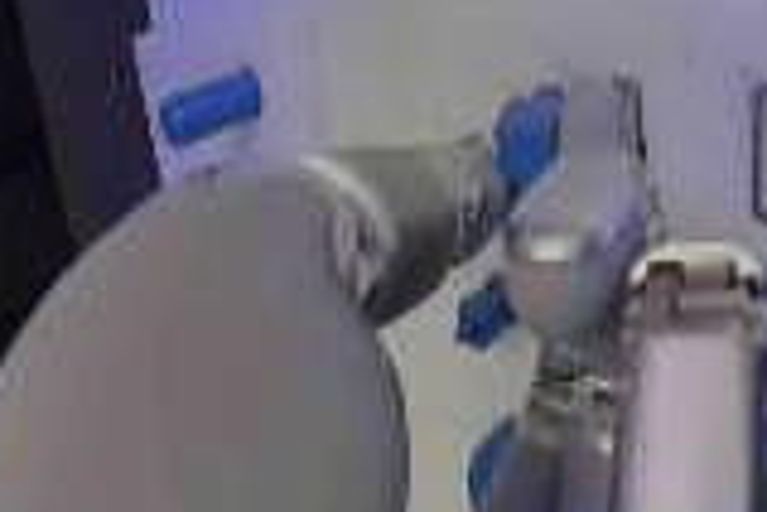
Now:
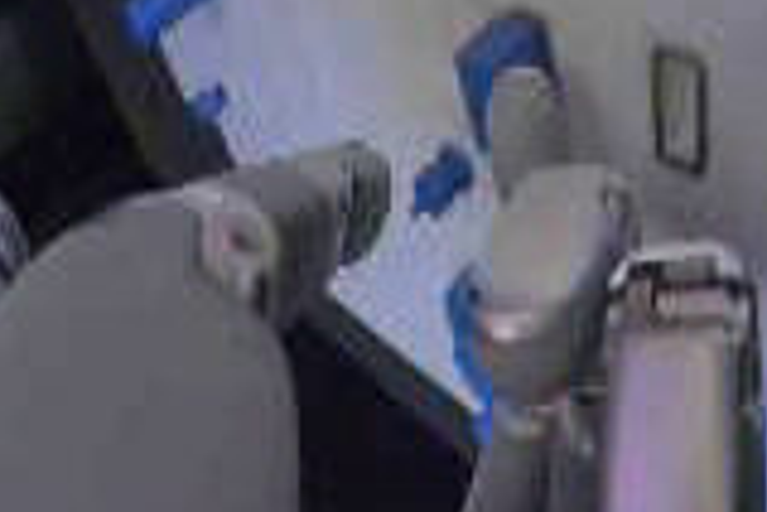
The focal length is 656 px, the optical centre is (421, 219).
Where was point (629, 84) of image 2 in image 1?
[724, 136]
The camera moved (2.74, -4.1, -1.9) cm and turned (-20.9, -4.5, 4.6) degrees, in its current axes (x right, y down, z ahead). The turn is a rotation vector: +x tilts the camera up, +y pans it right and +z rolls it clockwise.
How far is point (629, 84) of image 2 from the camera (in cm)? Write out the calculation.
In image 1: (724, 136)
Lens distortion: too large to triangulate
Depth ≈ 12.7 cm
